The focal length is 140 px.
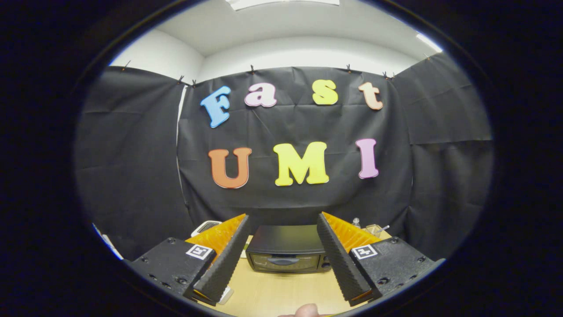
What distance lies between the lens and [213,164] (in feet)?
2.944

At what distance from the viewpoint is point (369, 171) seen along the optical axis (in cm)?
86.8

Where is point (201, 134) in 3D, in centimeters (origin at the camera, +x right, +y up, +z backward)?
(-63.5, 22.7, -91.2)

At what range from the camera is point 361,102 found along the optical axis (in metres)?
0.897

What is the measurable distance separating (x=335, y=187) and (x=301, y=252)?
1.875 feet

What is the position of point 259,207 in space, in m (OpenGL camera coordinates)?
(-0.174, -0.354, -0.880)

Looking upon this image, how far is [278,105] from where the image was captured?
0.924 metres

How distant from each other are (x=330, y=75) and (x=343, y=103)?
1.043 ft

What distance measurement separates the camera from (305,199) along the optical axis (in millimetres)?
882

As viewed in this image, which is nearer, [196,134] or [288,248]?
[288,248]

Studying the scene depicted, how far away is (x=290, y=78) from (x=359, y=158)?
2.797 feet

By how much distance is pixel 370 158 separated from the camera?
873mm

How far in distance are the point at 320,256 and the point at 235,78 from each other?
1.398 meters

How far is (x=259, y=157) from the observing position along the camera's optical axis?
0.910 m

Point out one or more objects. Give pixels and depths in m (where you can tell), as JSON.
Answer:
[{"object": "wooden table", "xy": [272, 293]}, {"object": "black toaster oven", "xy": [286, 249], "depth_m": 0.434}, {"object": "clear glass container", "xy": [374, 229]}, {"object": "small bottle", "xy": [356, 222], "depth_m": 0.564}]

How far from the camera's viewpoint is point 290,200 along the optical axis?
0.884m

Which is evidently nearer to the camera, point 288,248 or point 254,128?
point 288,248
